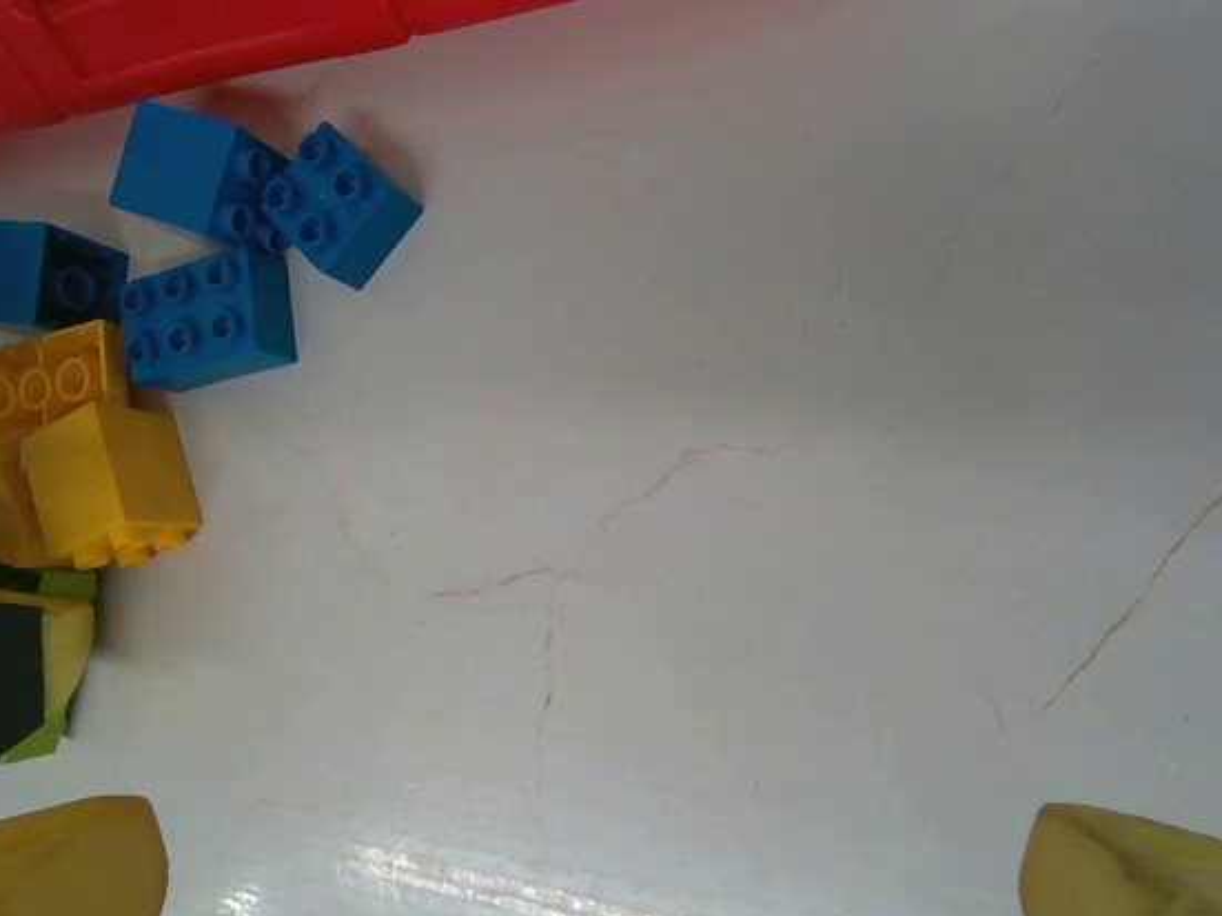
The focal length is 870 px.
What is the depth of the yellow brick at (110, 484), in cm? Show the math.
Actual span ~ 5.1 cm
Endpoints: (88, 404), (133, 564)
Apparent span = sqrt((133 - 88)**2 + (564 - 404)**2) = 166 px
Distance = focal length * actual span / apparent span = 870 * 5.1 / 166 = 26.7 cm
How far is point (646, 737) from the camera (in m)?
0.230
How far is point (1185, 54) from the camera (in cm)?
19.4
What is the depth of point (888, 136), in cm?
21.4
